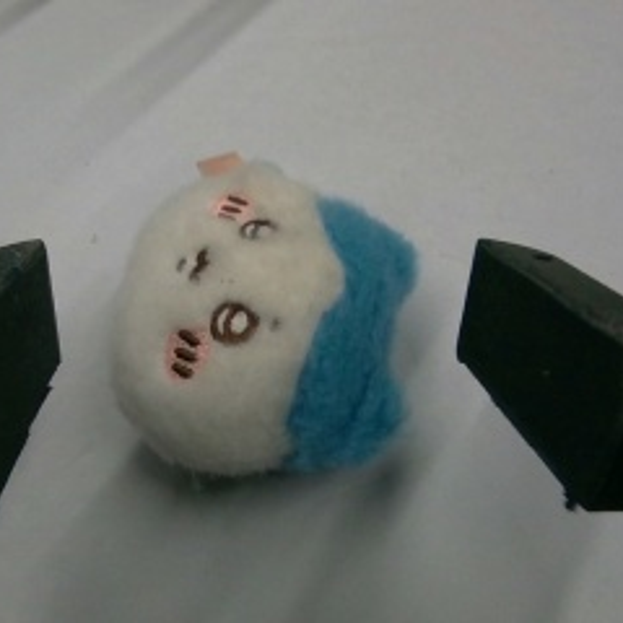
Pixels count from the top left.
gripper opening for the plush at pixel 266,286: 5.0 centimetres
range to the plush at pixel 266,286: 9.5 centimetres
